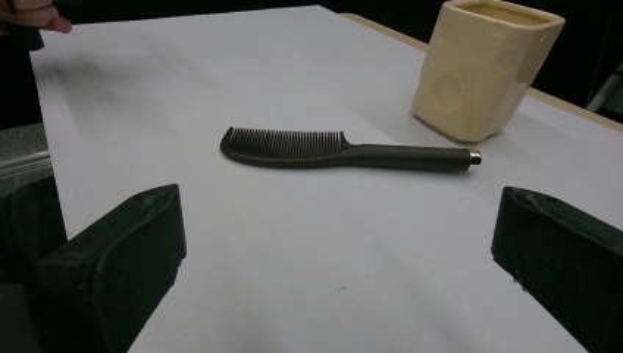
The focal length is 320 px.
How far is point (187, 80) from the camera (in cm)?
36.3
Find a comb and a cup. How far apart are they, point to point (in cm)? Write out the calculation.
Comb: at (331, 149), depth ≈ 26.9 cm
Cup: at (485, 69), depth ≈ 25.8 cm
Offset across the image ≈ 14.0 cm
Depth offset = 26.9 - 25.8 = 1.1 cm
Distance = √(offset across the image² + depth offset²) = √(14.0² + 1.1²) = 14.0 cm
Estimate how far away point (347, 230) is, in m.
0.216
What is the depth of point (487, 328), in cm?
17.2
